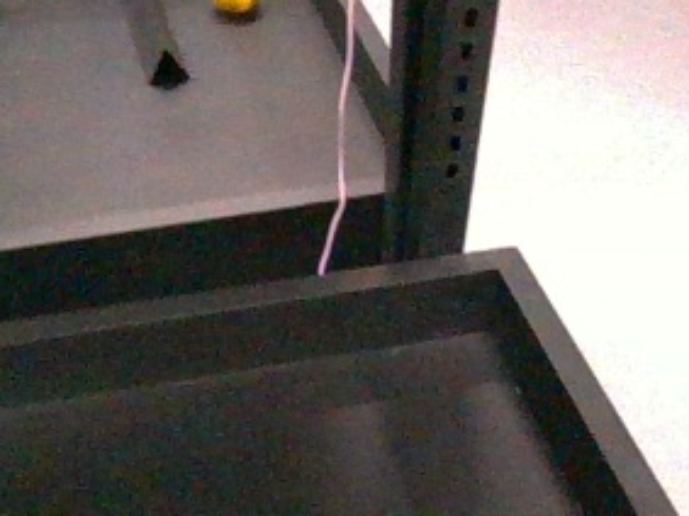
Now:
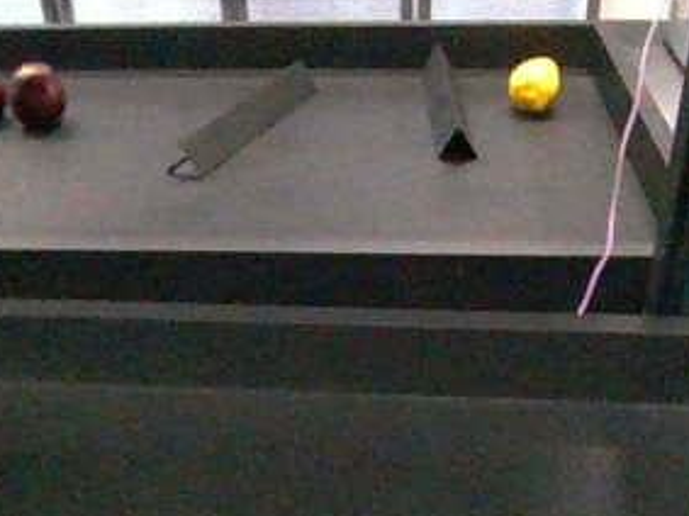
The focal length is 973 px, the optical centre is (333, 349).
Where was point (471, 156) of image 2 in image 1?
[183, 78]
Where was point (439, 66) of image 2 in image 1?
out of view
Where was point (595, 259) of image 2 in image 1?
[331, 205]
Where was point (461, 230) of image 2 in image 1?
[188, 174]
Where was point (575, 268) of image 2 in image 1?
[313, 213]
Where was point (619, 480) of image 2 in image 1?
[388, 439]
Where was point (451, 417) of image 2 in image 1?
[216, 401]
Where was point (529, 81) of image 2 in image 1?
out of view
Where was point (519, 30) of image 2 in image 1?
out of view
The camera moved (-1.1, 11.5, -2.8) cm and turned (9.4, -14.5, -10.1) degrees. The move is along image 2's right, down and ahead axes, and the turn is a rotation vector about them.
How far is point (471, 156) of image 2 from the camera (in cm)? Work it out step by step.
In image 1: (183, 78)
Lens distortion: small
With the camera's turn undone = (183, 78) rotated by (-9.4, 14.5, 10.1) degrees = (465, 244)
Parallax in y = 244 − 156 = 88 px
Pixels from centre = 244 − 349 = -105 px
Depth = (focal length × move down − pixels from centre × move ahead) / parallax = (973 × 11.5 − (-105) × (-2.8)) / 88 = (11189.5 − 294) / 88 = 10895.5 / 88 = 123.8 cm
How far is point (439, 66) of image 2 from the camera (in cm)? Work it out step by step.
In image 1: out of view, so can't triangulate
Estimated depth ≈ 145.6 cm
